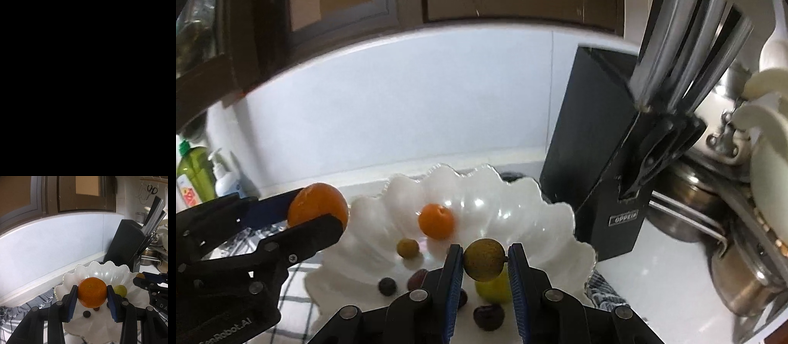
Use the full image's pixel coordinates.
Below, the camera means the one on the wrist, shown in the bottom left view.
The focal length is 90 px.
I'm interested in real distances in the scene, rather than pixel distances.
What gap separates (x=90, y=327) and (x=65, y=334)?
7.5 centimetres

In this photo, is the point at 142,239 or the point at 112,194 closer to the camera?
the point at 142,239

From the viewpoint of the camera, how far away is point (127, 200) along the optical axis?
0.374 meters

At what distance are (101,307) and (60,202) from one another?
1.318ft

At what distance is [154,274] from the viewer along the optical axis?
0.130 meters

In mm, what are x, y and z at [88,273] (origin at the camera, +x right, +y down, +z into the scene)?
(18, 50, 319)

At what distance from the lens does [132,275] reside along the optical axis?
0.267 meters

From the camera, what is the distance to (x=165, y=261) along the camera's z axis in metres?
0.277

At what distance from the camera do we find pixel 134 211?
427mm

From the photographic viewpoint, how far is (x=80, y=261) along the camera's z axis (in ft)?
1.227

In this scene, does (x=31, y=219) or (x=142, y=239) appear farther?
(x=31, y=219)

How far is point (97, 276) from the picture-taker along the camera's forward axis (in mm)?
321

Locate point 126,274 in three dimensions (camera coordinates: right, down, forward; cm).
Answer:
(15.7, 5.2, 28.4)

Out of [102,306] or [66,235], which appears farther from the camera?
[66,235]

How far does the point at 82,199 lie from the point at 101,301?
39.5 centimetres

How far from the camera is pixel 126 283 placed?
0.277 m

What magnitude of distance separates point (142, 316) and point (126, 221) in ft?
0.947
